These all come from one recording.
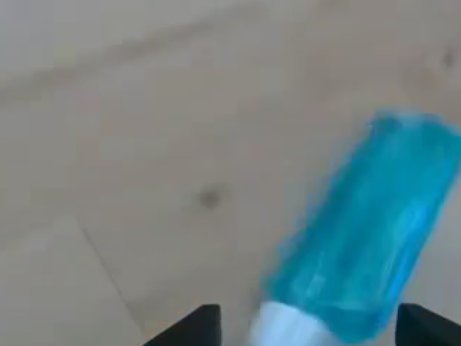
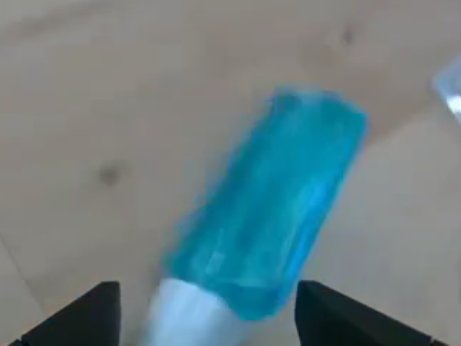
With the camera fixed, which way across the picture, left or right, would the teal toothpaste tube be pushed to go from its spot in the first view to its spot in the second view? left
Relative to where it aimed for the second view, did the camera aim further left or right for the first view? left
